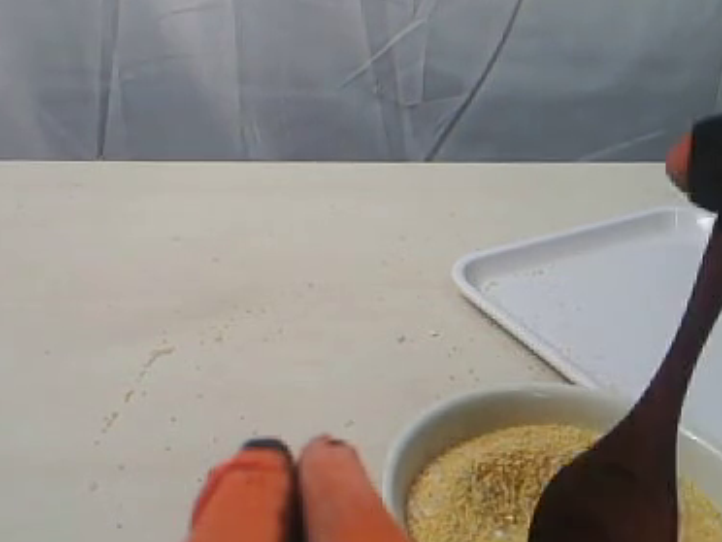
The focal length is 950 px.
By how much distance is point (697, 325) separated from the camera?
312 mm

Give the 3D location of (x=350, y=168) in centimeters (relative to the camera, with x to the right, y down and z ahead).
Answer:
(-0.8, -7.9, 73.2)

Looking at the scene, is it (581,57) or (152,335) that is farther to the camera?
(581,57)

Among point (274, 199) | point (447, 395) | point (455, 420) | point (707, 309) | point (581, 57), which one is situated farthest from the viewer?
point (581, 57)

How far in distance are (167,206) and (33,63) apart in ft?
0.765

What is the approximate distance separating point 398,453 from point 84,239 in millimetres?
327

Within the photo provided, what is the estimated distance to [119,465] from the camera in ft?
1.392

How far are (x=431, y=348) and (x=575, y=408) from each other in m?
0.124

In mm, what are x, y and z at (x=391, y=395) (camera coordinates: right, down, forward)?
(15, 61, 476)

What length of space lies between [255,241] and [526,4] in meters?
0.325

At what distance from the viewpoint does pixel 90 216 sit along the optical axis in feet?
2.116

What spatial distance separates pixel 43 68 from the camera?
795 millimetres

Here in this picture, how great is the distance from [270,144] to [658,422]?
0.565 m

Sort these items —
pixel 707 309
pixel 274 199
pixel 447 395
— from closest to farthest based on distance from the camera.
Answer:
1. pixel 707 309
2. pixel 447 395
3. pixel 274 199

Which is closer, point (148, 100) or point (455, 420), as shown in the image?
point (455, 420)

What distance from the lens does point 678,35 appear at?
79.7cm

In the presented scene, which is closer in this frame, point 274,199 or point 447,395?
point 447,395

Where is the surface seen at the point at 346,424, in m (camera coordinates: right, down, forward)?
(-0.007, 0.073, 0.454)

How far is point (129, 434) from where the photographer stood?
443 millimetres

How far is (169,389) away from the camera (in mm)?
473

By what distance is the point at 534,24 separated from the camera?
790 mm

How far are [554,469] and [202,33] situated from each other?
1.735 feet

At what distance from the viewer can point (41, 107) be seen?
81.1 centimetres
